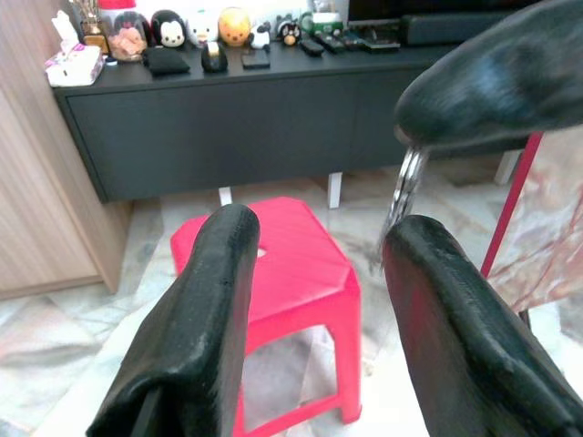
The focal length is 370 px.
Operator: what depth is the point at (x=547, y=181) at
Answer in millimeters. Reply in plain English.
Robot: The camera is separated from the point at (x=547, y=181) by 578 millimetres.
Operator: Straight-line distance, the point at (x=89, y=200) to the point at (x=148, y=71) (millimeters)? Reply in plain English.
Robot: Measured in 3D, the distance from the point at (x=89, y=200) to the point at (x=148, y=71) is 392 millimetres.
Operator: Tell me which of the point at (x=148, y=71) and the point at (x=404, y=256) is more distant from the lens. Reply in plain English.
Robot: Between the point at (x=148, y=71) and the point at (x=404, y=256), the more distant from the lens is the point at (x=148, y=71).
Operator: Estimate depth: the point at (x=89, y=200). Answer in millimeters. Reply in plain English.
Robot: The distance from the camera to the point at (x=89, y=200) is 1020 millimetres.
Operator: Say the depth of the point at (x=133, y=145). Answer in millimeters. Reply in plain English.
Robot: The point at (x=133, y=145) lies at roughly 1013 millimetres from the camera.
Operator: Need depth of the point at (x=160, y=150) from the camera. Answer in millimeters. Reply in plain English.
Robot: By my estimate, the point at (x=160, y=150) is 1044 millimetres from the camera.
